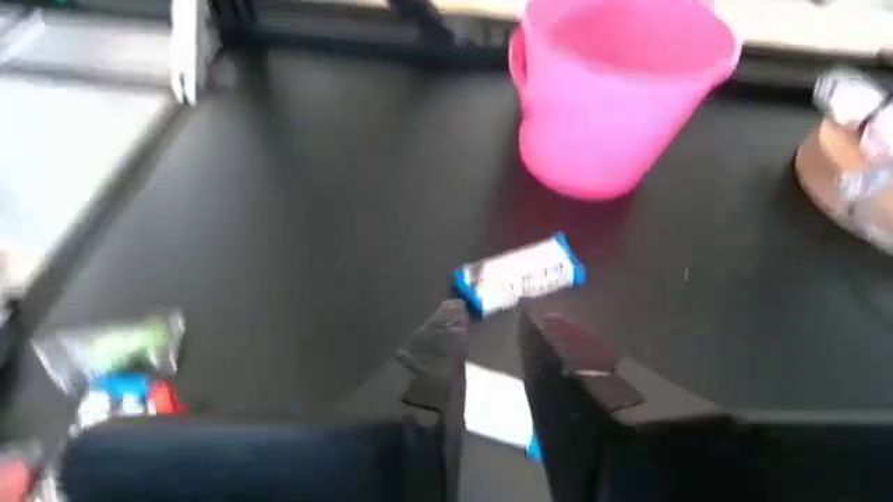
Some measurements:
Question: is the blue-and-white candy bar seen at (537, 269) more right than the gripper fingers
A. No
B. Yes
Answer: B

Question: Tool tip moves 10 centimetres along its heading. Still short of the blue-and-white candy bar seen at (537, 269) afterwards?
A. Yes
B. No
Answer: A

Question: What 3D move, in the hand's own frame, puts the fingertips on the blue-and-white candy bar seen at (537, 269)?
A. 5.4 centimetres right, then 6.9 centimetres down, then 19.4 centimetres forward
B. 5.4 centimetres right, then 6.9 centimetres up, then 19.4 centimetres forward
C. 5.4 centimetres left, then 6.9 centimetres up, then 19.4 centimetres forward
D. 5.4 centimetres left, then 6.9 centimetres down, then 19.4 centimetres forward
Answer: A

